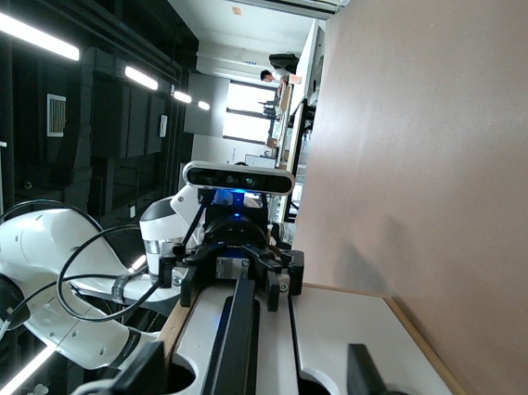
1. The bar at (228,372), relative to the gripper: left side or right side?
From what I can see, left.
